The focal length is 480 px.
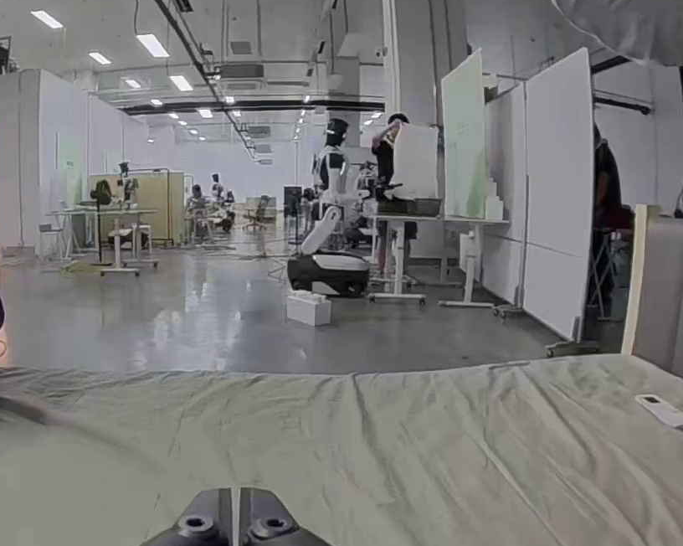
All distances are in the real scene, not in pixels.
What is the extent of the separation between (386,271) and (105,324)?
105.75 inches

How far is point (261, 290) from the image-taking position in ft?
14.56

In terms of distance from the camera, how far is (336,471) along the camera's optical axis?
2.030ft

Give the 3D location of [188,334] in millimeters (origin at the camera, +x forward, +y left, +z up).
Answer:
(3034, 1007, -412)

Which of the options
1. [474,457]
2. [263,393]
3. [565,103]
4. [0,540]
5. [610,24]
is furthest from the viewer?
[565,103]

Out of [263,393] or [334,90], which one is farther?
[334,90]

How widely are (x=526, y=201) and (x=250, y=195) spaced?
4.58 m

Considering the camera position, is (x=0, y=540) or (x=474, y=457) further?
(x=474, y=457)

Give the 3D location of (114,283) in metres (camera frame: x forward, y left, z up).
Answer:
(4.573, 2.354, -0.104)

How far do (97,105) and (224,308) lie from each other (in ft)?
16.72

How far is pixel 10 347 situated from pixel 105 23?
6.11 metres

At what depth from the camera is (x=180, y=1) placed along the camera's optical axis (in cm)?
660.9

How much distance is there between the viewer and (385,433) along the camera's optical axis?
0.75 meters

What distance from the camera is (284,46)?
7.27 metres

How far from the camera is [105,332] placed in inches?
116.50

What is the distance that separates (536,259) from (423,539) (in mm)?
3170

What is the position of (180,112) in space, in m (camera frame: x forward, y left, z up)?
(6.863, 2.426, 2.535)

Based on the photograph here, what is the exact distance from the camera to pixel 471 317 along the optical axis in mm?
3615

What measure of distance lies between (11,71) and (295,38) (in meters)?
4.59

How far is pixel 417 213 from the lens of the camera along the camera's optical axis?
13.424 feet

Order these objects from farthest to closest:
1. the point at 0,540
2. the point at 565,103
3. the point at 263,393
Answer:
1. the point at 565,103
2. the point at 263,393
3. the point at 0,540

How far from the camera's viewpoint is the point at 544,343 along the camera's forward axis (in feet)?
9.72

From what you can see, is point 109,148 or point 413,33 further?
point 109,148
